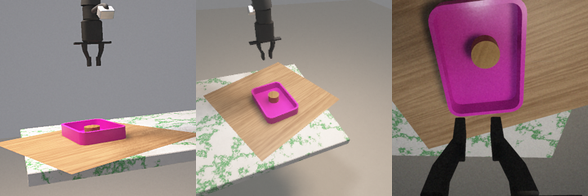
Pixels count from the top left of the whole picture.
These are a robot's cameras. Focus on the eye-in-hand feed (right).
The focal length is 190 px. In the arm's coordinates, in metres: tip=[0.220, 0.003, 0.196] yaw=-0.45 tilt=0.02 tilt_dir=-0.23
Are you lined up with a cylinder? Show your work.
Cylinder: pixel (485, 52)
Spot straight below the gripper: (474, 50)
Gap right in the picture ≈ 0.016 m
Gap up in the picture ≈ -0.002 m
Picture right, in the arm's axes = (cos(yaw), sin(yaw)) = (cos(-0.45), sin(-0.45)) = (0.900, -0.435)
Picture up, in the arm's axes = (-sin(yaw), cos(yaw)) = (0.435, 0.900)
Move = gap right × picture right + gap up × picture up = 0.016 × (0.900, -0.435) + (-0.002) × (0.435, 0.900) = (0.014, -0.009) m
Target = tip + move = (0.220, 0.003) + (0.014, -0.009) = (0.234, -0.006) m
Distance to move = √(0.014² + (-0.009)²) = 0.017 m
Lined up (within 0.02 m)? 0.017 < 0.02, so yes
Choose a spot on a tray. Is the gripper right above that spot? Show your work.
Tray: pixel (458, 65)
Spot straight below the gripper: (474, 50)
Gap right in the picture ≈ -0.031 m
Gap up in the picture ≈ -0.039 m
Picture right, in the arm's axes = (cos(yaw), sin(yaw)) = (cos(-0.45), sin(-0.45)) = (0.900, -0.435)
Picture up, in the arm's axes = (-sin(yaw), cos(yaw)) = (0.435, 0.900)
Move = gap right × picture right + gap up × picture up = -0.031 × (0.900, -0.435) + (-0.039) × (0.435, 0.900) = (-0.045, -0.022) m
Target = tip + move = (0.220, 0.003) + (-0.045, -0.022) = (0.175, -0.019) m
Distance to move = √((-0.045)² + (-0.022)²) = 0.050 m
Lined up (within 0.02 m)? 0.050 ≥ 0.02, so no
